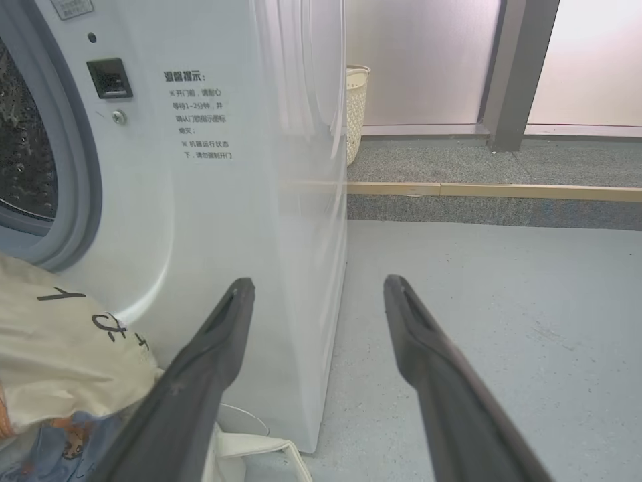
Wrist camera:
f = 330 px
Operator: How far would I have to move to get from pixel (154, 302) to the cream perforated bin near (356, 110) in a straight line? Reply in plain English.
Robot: Estimated: 697 millimetres.
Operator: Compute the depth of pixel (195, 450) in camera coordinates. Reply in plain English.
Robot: It's roughly 65 millimetres from the lens.
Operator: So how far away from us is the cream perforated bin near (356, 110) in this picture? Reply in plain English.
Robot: Depth: 822 millimetres.
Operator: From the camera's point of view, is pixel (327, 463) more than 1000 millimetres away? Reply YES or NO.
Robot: NO
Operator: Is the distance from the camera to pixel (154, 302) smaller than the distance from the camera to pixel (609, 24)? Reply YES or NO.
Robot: YES
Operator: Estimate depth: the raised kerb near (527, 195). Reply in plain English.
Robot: That's 826 millimetres.
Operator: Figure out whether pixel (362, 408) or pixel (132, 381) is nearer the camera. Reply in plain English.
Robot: pixel (132, 381)
